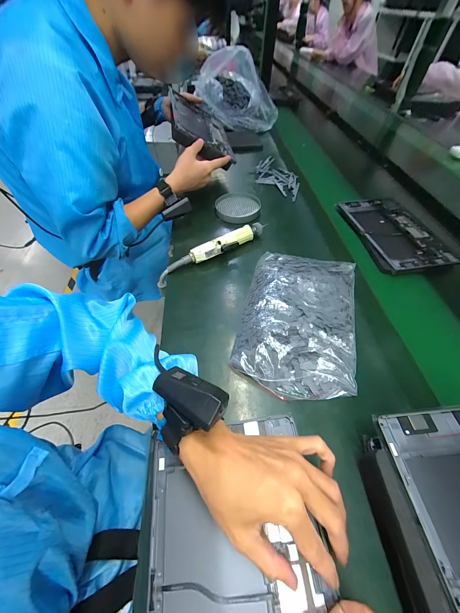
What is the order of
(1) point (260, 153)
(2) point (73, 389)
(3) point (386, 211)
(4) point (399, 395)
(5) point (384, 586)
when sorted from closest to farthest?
1. (5) point (384, 586)
2. (4) point (399, 395)
3. (3) point (386, 211)
4. (1) point (260, 153)
5. (2) point (73, 389)

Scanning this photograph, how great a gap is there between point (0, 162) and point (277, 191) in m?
0.640

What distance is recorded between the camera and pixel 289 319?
388 millimetres

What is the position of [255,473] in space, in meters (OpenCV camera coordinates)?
(0.022, 0.144, 0.207)

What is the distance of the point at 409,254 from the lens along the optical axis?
0.515m

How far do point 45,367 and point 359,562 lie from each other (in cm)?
36.4

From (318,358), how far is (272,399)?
0.091 meters

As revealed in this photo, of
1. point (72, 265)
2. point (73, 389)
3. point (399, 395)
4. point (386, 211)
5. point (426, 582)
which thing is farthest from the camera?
point (73, 389)

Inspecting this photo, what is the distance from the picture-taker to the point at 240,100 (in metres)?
1.082

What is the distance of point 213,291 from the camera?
475 mm

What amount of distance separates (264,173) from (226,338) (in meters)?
0.633

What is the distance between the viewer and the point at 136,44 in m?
0.650

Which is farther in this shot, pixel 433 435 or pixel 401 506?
pixel 433 435

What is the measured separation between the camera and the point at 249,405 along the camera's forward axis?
333 mm

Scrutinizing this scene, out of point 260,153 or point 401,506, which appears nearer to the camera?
point 401,506

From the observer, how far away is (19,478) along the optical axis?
19.5cm

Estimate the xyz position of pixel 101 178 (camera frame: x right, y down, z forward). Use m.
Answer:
(-0.247, -0.247, 0.463)

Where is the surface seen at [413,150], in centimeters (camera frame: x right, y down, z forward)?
(104.6, -88.5, 136.7)

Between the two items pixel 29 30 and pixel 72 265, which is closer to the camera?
pixel 29 30

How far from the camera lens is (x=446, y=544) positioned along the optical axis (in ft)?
0.691

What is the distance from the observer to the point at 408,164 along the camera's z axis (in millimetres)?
1436

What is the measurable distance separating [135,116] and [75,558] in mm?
796

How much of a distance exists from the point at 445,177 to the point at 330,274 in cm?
120.5
